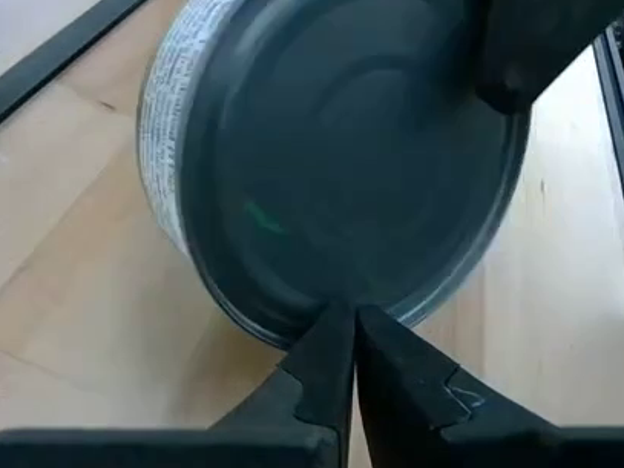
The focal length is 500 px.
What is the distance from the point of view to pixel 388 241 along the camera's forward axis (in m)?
0.117

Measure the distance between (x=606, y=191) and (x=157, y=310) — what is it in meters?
0.194

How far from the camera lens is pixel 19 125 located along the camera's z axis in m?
0.138

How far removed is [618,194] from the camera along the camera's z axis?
0.708ft

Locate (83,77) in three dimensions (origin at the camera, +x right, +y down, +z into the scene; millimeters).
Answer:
(-72, -50, 156)

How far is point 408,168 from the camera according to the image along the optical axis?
0.365ft

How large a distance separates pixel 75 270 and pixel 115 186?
0.028 m

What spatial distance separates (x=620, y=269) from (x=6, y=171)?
20.6 cm

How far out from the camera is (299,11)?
0.085 meters

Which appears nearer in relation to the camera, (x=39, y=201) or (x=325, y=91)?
(x=325, y=91)

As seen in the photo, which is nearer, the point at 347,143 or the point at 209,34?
the point at 209,34

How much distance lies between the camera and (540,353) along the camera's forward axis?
15.0 cm

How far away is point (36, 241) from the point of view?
0.392 feet

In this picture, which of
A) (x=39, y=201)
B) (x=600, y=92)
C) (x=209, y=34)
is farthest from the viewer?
(x=600, y=92)

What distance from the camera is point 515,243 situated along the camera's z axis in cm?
17.5

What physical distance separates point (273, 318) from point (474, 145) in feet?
0.201

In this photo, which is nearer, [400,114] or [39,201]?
[400,114]

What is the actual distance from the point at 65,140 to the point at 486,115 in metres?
0.113

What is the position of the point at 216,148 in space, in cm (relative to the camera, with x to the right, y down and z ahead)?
(-1.7, -1.5, 8.8)

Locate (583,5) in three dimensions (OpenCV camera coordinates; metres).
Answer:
(0.051, -0.043, 0.092)

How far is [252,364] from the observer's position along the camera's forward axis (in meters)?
0.119

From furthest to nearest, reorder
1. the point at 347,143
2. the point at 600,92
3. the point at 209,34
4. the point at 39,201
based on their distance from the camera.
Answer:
the point at 600,92
the point at 39,201
the point at 347,143
the point at 209,34
